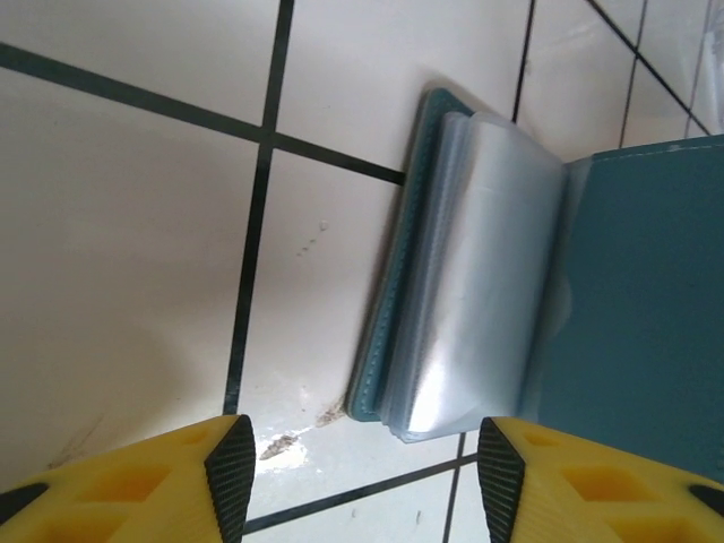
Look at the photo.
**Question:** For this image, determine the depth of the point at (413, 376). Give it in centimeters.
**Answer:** 13.0 cm.

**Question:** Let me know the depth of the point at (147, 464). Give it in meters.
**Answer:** 0.071 m.

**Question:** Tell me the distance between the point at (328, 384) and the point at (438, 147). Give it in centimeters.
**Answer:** 7.8 cm.

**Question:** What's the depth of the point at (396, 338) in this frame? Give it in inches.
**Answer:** 5.3 in.

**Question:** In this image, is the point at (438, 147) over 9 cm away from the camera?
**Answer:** Yes.

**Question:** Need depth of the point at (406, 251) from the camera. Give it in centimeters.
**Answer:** 13.4 cm.

